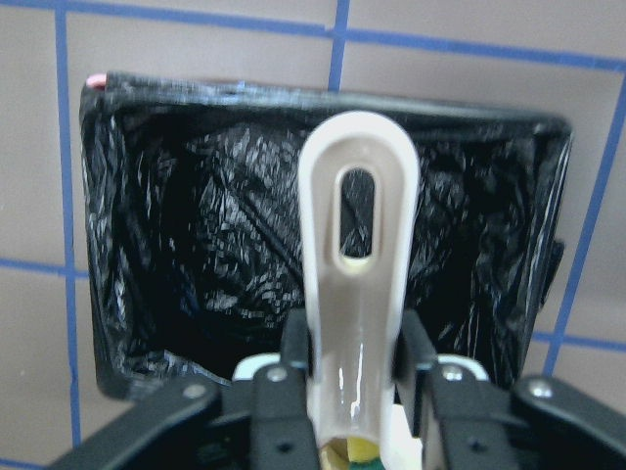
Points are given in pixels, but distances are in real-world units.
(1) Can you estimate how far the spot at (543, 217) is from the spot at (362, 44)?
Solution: About 8.1 inches
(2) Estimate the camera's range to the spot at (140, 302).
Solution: About 15.3 inches
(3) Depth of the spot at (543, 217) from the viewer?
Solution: About 13.6 inches
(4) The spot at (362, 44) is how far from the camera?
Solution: About 15.3 inches
